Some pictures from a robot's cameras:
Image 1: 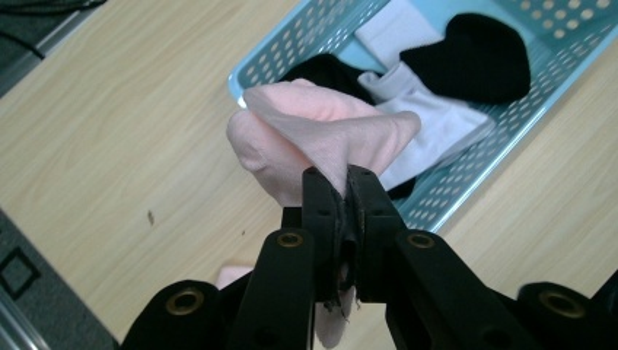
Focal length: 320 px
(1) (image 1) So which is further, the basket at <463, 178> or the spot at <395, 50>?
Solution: The spot at <395, 50>
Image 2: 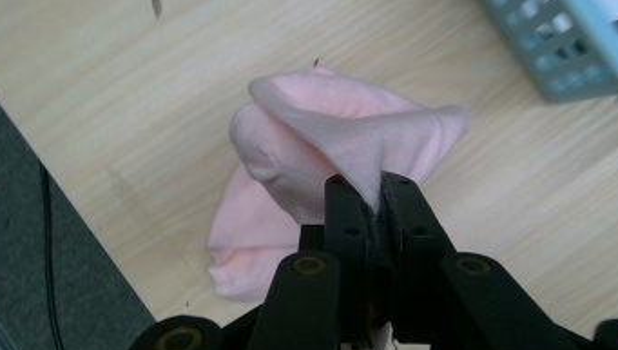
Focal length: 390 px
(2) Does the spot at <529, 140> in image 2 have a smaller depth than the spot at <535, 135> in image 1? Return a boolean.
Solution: True
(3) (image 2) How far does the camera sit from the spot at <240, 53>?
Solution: 24.5 centimetres
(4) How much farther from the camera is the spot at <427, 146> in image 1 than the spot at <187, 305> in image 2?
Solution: 6.0 centimetres
